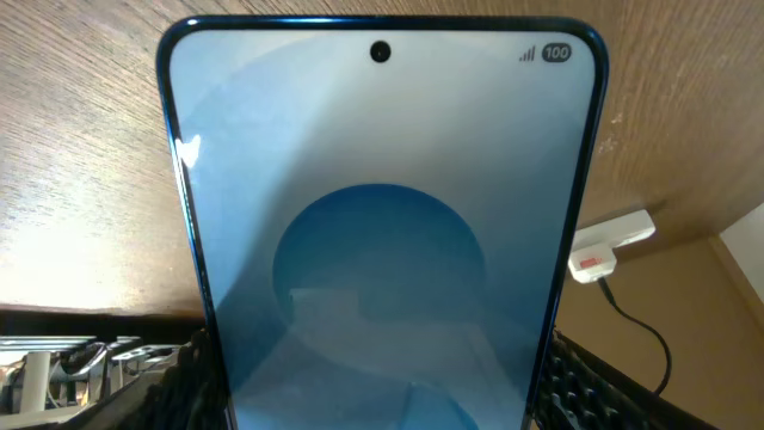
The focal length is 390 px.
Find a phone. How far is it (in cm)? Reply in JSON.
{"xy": [383, 136], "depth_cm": 6.9}
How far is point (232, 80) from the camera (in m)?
0.066
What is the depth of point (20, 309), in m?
0.318
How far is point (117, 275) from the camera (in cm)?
29.9
